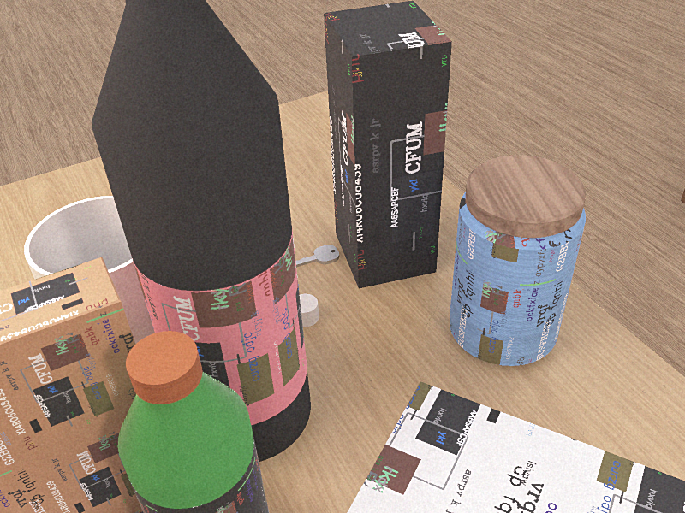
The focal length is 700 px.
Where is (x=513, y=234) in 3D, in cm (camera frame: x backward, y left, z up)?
(-42.7, -10.4, 1.3)

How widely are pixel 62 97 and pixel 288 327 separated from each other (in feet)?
7.702

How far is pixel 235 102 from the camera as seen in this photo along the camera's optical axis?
30.7 cm

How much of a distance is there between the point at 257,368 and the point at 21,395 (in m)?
0.126

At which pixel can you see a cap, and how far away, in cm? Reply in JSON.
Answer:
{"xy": [309, 309], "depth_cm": 53.5}

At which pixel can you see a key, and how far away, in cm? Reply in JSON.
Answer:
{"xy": [321, 256], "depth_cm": 60.1}

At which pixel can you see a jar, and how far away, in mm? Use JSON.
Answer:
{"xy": [515, 257], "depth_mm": 434}

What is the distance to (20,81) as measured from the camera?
8.423 ft

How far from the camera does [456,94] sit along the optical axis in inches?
93.36

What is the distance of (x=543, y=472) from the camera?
440 millimetres

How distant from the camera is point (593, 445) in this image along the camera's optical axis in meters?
0.454

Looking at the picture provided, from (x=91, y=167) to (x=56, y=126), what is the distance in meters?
1.753

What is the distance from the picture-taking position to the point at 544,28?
275.0 cm

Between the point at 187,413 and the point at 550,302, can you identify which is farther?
the point at 550,302

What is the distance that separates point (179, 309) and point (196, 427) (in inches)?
3.04

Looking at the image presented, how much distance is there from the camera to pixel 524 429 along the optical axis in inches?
18.30

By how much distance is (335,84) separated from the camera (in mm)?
505

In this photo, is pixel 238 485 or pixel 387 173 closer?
pixel 238 485

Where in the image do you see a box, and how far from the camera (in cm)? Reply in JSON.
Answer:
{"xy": [387, 137], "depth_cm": 48.7}

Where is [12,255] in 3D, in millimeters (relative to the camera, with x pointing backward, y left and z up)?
(-623, 294, 1)

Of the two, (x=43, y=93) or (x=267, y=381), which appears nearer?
(x=267, y=381)
